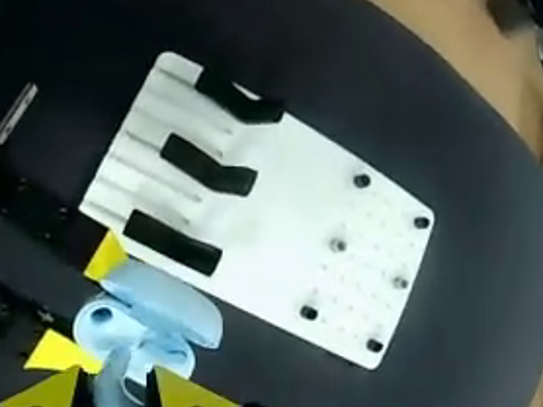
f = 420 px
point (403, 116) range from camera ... 400 mm.
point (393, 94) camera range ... 399 mm.
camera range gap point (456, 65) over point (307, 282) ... 1156 mm.
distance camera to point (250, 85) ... 342 mm.
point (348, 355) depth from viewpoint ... 351 mm.
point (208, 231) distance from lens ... 311 mm.
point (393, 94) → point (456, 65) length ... 1347 mm.
